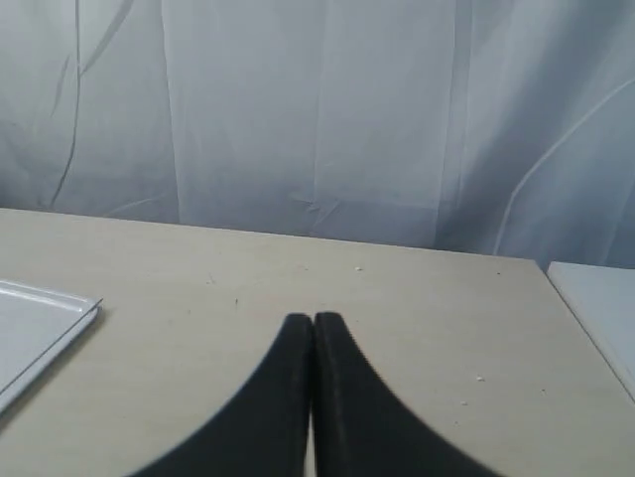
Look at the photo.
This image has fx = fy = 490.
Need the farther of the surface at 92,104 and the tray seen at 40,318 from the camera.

the surface at 92,104

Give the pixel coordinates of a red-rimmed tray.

not in this picture

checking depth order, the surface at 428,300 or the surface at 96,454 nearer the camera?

the surface at 96,454

